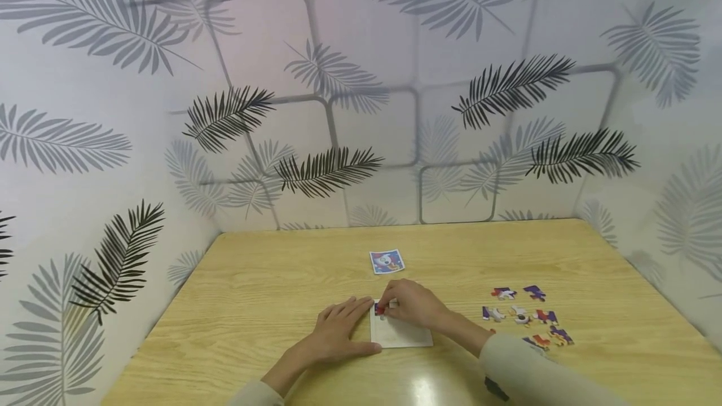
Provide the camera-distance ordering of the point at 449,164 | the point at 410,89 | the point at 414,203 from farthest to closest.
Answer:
the point at 414,203
the point at 449,164
the point at 410,89

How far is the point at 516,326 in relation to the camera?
52.4 centimetres

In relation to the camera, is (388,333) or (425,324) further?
(388,333)

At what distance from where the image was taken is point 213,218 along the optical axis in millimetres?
826

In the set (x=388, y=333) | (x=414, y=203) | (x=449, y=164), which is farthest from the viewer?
(x=414, y=203)

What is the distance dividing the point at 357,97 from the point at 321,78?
8.3cm

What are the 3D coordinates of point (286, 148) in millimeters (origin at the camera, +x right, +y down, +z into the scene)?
(-171, -144, 683)

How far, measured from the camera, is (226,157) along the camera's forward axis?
0.705 metres

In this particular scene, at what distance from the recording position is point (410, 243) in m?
0.750

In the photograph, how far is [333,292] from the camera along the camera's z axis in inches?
24.74

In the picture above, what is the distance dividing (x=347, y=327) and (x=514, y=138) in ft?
1.825

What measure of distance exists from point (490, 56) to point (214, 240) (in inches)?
32.57

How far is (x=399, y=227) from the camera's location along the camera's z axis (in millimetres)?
796

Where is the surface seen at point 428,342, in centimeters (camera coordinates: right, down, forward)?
(12.2, 27.2, 51.6)

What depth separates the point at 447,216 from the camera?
78.1 cm

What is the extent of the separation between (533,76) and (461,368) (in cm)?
60.1

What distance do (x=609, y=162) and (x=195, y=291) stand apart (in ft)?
3.196

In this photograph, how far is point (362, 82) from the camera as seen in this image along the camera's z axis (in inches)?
23.35

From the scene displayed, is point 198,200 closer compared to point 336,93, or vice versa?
point 336,93

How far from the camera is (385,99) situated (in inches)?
24.33

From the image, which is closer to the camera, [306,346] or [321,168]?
[306,346]

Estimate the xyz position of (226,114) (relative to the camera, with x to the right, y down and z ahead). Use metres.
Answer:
(-0.292, -0.215, 0.638)

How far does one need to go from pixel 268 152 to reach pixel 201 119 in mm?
159
